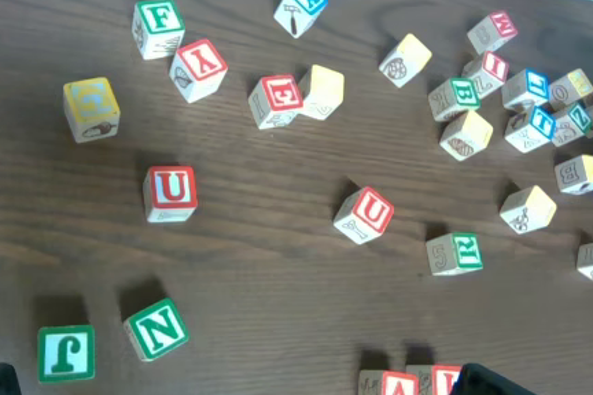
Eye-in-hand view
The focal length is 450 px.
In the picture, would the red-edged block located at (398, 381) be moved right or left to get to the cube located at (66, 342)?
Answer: left
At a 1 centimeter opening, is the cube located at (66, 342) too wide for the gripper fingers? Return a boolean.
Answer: true
